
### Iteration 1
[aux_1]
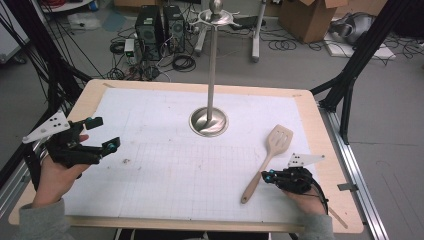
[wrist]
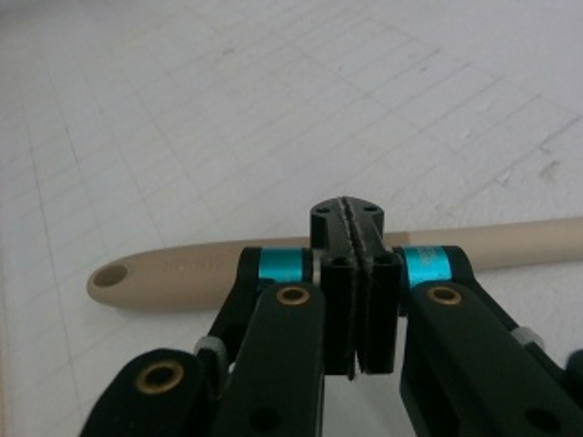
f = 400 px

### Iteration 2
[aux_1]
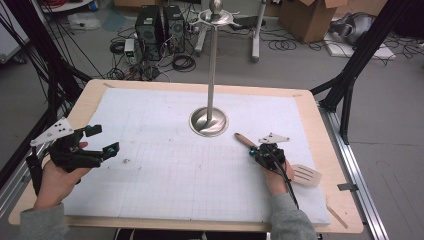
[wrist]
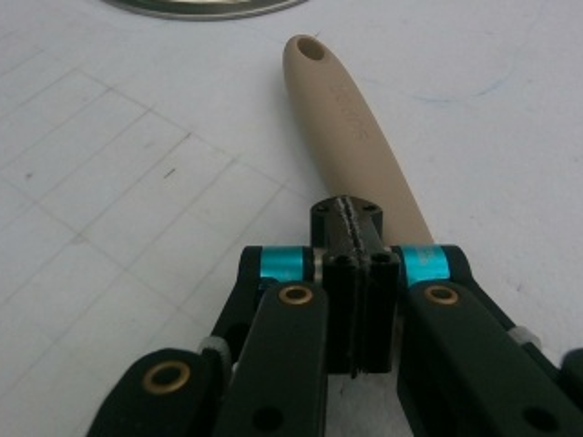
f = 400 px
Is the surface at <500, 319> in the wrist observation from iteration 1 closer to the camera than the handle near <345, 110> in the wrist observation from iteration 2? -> Yes
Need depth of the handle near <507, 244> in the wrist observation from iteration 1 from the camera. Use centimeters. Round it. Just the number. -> 11
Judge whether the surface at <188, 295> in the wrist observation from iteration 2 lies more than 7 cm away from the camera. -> Yes
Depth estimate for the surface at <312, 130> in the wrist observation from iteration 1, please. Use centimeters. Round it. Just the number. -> 19
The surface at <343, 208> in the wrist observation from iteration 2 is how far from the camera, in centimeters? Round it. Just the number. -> 9
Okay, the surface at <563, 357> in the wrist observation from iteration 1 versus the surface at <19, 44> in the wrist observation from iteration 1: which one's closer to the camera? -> surface at <563, 357> in the wrist observation from iteration 1
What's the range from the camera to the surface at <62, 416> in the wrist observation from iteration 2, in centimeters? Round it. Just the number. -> 9
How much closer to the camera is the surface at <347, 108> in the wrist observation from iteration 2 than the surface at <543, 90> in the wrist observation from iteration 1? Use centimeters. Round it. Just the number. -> 6
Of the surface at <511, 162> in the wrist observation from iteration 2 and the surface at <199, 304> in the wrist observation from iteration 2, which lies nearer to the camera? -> surface at <199, 304> in the wrist observation from iteration 2
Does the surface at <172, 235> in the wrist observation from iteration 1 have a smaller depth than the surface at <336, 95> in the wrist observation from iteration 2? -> No
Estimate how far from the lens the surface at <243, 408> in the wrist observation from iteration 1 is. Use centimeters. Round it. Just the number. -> 5
